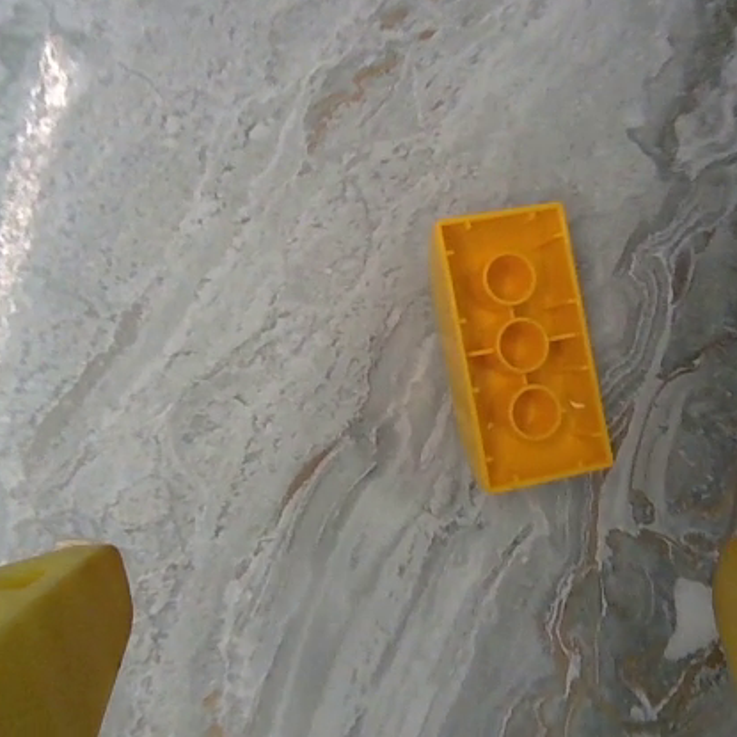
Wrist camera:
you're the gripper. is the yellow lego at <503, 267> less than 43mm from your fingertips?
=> no
